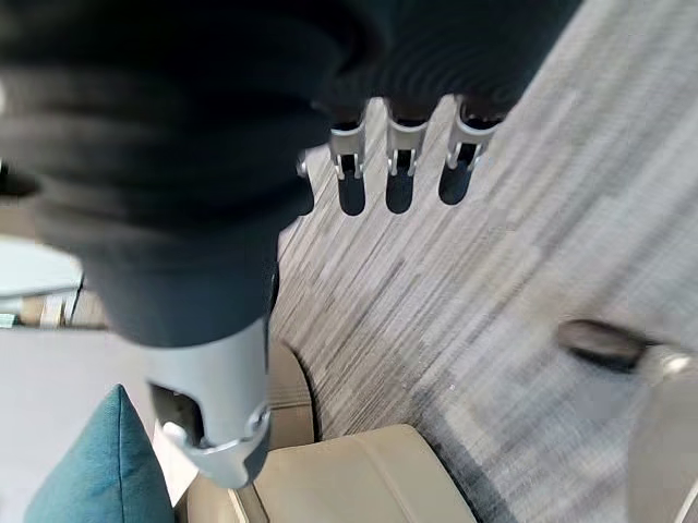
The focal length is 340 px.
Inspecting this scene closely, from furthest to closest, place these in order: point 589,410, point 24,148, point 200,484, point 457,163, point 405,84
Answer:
point 589,410
point 200,484
point 457,163
point 405,84
point 24,148

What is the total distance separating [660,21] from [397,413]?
0.89m

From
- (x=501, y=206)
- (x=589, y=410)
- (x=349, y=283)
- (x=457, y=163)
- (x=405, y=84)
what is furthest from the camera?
(x=349, y=283)

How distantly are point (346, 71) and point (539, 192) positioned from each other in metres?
0.73

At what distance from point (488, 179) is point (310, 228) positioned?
0.65 metres

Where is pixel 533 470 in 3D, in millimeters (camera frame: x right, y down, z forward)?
(344, 330, 592)

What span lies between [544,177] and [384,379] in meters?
0.56

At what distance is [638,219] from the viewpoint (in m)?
0.55

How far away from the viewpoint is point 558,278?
61.5cm

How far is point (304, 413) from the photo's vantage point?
1.00 metres

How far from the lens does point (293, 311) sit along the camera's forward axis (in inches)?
47.96

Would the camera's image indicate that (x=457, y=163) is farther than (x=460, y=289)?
No

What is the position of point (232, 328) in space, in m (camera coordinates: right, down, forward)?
(-0.018, 0.009, 0.061)

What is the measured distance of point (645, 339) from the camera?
1.687ft

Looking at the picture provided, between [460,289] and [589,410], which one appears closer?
[589,410]

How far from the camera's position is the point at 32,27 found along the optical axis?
0.120 ft

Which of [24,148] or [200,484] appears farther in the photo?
[200,484]

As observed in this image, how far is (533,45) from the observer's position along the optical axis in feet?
0.20

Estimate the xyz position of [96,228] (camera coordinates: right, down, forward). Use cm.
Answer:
(-3.3, -0.7, 4.8)

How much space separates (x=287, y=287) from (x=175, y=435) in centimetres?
122.1

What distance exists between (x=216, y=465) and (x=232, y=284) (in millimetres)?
50

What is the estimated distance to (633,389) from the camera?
1.692 feet

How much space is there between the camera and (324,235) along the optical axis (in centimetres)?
116.9
